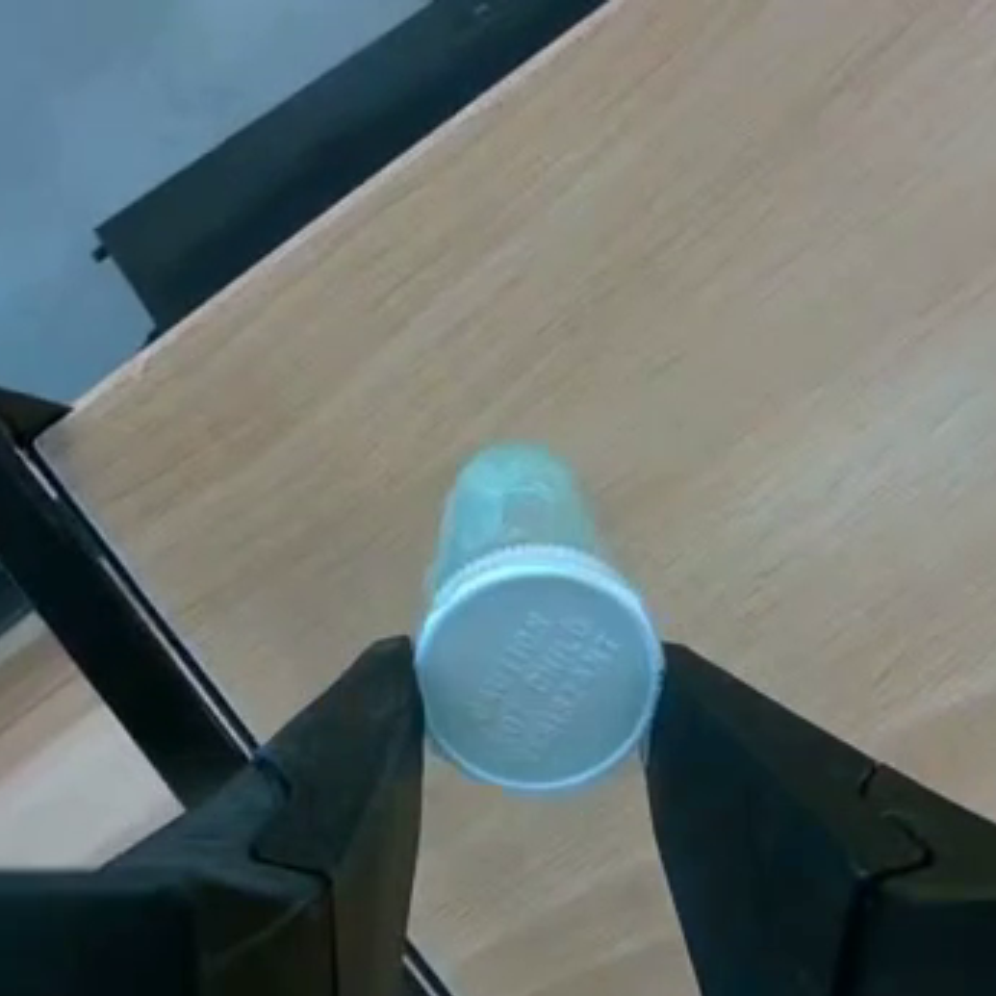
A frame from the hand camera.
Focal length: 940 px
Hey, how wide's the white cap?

0.025 meters

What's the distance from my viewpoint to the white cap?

0.096 meters

